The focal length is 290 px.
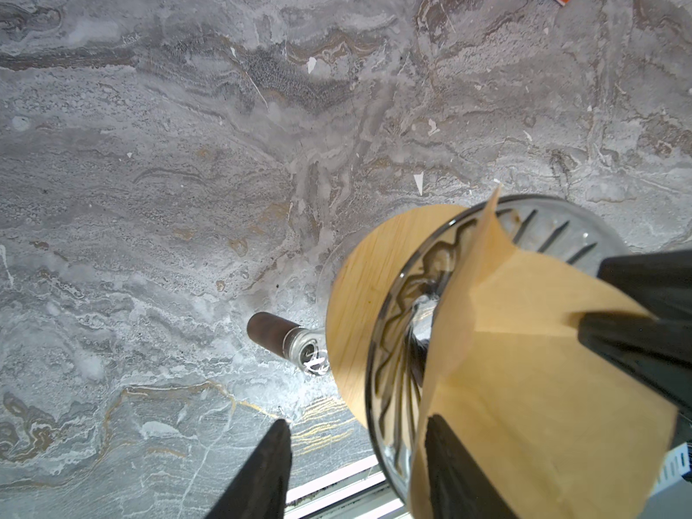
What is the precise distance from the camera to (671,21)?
31.4 centimetres

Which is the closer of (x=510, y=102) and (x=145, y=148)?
(x=145, y=148)

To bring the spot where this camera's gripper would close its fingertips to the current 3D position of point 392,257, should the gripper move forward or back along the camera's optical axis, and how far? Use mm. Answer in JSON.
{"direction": "forward", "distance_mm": 50}

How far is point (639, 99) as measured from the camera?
0.309 meters

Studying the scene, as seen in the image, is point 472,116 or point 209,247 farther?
point 472,116

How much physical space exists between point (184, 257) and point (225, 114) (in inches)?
4.45

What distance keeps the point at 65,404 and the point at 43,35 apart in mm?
256

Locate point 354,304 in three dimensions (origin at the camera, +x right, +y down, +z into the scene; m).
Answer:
(0.004, 0.020, 0.140)

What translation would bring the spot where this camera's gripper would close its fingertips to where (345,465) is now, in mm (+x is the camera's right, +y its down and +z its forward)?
(-3, 127, 174)

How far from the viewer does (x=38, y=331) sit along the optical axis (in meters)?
0.225

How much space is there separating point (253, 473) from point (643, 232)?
0.440 meters

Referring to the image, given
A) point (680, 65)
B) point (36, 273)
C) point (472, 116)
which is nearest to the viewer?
point (36, 273)

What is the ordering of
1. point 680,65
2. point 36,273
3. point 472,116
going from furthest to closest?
1. point 680,65
2. point 472,116
3. point 36,273

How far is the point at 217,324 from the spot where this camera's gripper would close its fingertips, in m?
0.188

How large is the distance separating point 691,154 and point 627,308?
0.414 meters

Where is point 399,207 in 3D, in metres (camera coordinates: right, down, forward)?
(0.050, -0.045, 0.269)

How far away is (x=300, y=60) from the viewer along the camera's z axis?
0.251 meters

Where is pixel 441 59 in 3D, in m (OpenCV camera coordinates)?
(0.090, -0.174, 0.272)

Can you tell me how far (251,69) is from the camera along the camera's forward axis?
24.5 centimetres

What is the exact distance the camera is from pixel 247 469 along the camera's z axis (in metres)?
0.072

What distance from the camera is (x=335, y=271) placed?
26.0 centimetres

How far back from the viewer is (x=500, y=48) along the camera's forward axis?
281mm

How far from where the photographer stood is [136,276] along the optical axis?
9.27 inches

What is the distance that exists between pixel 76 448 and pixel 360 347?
25.5 centimetres

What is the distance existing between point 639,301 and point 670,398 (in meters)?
0.028

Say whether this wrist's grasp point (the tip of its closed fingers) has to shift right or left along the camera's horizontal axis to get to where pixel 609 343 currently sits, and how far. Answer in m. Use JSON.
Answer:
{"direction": "right", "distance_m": 0.082}

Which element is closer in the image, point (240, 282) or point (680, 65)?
point (240, 282)
